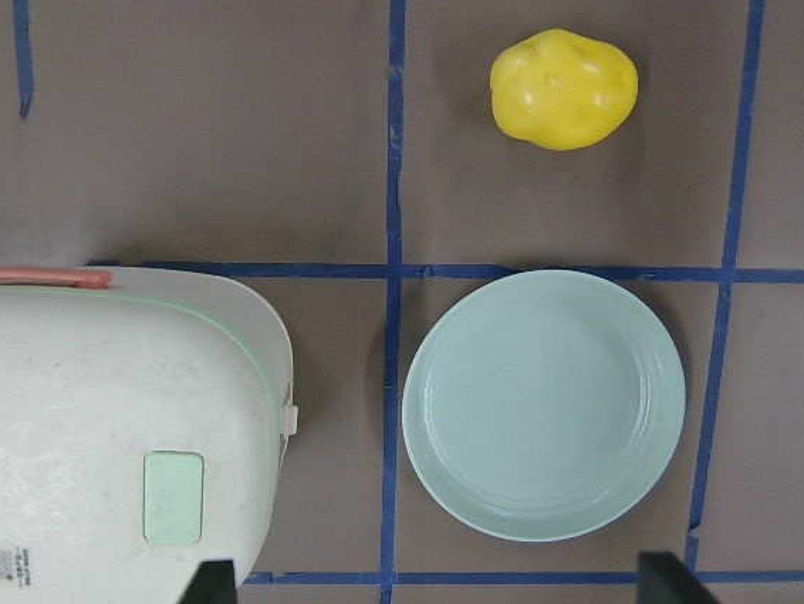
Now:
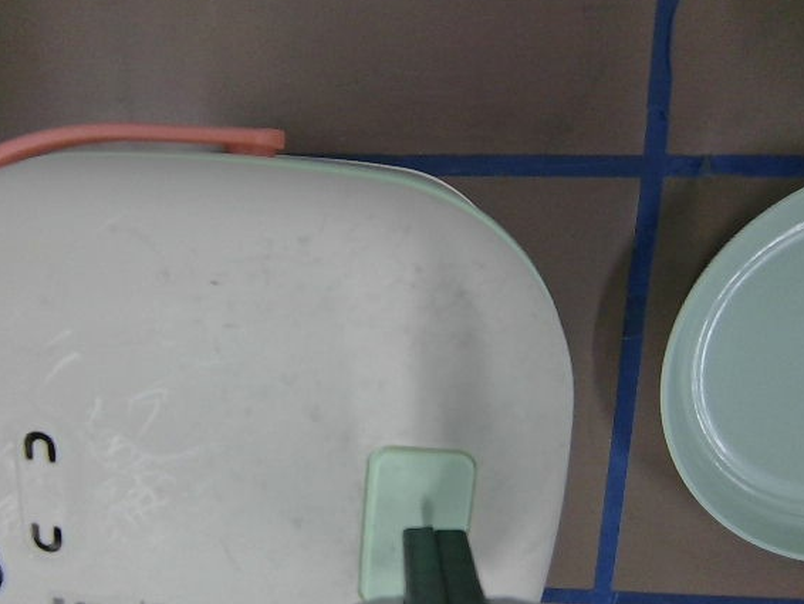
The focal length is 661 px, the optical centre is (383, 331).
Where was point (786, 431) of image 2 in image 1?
[496, 449]
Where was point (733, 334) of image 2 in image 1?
[452, 383]
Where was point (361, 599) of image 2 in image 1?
[145, 539]
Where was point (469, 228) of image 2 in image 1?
[198, 333]
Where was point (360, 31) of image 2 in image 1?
[192, 181]
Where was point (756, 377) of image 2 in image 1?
[471, 412]
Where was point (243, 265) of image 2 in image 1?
[73, 355]
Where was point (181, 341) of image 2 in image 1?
[39, 396]
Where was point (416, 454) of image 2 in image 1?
[170, 454]
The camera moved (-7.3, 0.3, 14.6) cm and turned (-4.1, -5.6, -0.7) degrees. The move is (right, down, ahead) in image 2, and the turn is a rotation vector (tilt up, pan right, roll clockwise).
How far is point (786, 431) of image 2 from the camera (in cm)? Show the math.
In image 1: (496, 449)
Lens distortion: small
Without the rotation = (496, 449) rotated by (4.1, 5.6, 0.7) degrees = (561, 404)
Parallax in x = 561 - 786 = -225 px
Pixels from centre = 561 - 383 = 178 px
Depth = (focal length · move right - pixels from centre · move ahead) / parallax = (661 · (-7.3) - 178 · 14.6) / (-225) = (-4825.3 - 2598.8) / (-225) = -7424.1 / (-225) = 33.0 cm
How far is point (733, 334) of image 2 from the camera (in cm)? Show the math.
In image 1: (452, 383)
Lens distortion: small
Without the rotation = (452, 383) rotated by (4.1, 5.6, 0.7) degrees = (518, 337)
Parallax in x = 518 - 733 = -215 px
Pixels from centre = 518 - 383 = 135 px
Depth = (focal length · move right - pixels from centre · move ahead) / parallax = (661 · (-7.3) - 135 · 14.6) / (-215) = (-4825.3 - 1971) / (-215) = -6796.3 / (-215) = 31.6 cm
